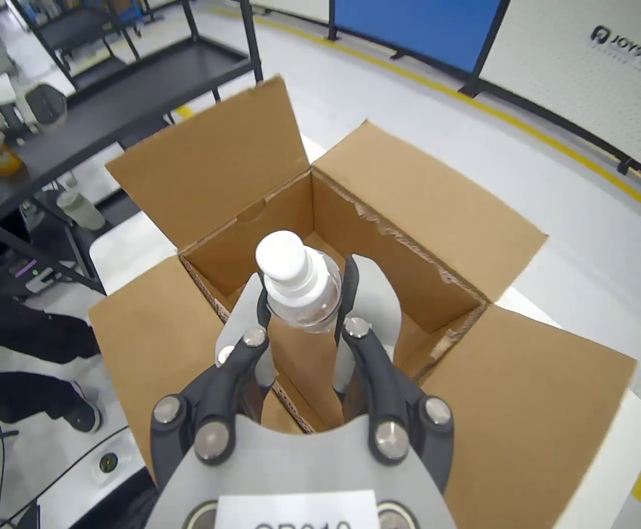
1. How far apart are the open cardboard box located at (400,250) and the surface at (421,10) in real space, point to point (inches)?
101.4
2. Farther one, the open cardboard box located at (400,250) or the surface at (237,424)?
open cardboard box located at (400,250)
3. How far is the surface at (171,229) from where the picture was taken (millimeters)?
290
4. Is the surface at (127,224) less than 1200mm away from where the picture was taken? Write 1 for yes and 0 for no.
1
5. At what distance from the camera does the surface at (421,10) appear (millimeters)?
1723
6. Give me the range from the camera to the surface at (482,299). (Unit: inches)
10.4
